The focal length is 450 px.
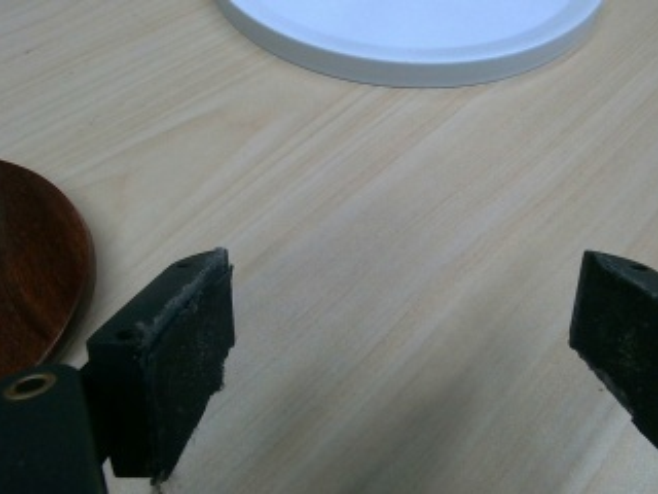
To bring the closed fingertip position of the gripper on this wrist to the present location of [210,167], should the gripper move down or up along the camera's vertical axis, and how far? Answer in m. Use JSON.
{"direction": "up", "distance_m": 0.036}

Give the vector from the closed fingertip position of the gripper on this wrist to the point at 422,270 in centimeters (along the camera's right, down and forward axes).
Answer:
(1.2, 0.1, 3.3)

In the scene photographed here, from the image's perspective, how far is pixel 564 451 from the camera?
11.6cm

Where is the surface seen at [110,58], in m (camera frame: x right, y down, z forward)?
(-0.095, -0.082, 0.200)

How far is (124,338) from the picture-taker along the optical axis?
0.07 metres

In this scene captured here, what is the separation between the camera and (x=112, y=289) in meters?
0.14

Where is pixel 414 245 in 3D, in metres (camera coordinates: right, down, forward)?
(0.029, 0.000, 0.149)

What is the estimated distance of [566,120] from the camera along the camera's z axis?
0.576 feet

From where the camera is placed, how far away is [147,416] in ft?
0.22

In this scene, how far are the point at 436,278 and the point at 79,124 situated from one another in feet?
0.49

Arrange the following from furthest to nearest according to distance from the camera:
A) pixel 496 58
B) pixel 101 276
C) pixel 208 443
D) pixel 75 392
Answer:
pixel 496 58
pixel 101 276
pixel 208 443
pixel 75 392

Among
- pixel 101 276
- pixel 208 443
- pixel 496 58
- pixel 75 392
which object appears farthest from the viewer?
pixel 496 58

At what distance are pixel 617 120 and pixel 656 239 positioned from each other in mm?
58

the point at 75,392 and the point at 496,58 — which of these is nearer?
the point at 75,392

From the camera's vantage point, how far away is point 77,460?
0.165 ft

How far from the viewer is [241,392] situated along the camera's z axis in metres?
0.13

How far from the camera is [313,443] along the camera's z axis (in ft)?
0.39

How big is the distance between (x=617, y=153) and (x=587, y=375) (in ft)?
0.31

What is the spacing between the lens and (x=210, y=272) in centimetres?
8.7

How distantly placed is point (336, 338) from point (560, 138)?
4.73 inches

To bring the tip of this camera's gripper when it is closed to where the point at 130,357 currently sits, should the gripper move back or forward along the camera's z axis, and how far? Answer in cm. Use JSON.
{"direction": "back", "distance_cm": 4.6}

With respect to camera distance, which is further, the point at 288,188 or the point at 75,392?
the point at 288,188

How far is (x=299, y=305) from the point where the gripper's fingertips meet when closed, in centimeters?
4.2

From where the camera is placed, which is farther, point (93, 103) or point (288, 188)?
point (93, 103)

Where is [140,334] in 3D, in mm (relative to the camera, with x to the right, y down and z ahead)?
(-27, 13, 67)

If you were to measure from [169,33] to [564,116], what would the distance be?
0.583ft

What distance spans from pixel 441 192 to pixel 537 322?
5.6 centimetres
